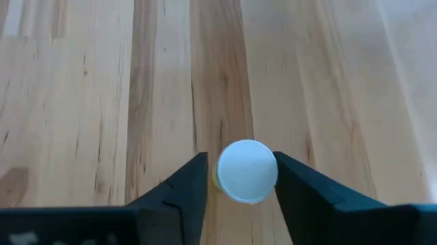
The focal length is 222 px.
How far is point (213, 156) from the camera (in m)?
0.152
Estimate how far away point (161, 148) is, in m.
0.148
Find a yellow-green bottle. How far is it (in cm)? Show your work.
Pixel: (245, 171)
Edges: (221, 152), (272, 189)
Size in the image = √((272 - 221)² + (189 - 152)²) = 63 px
True size ≈ 2.6 cm
Distance from the camera = focal length × true size / size in the image = 222 × 2.6 / 63 = 9.2 cm
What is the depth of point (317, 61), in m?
0.183
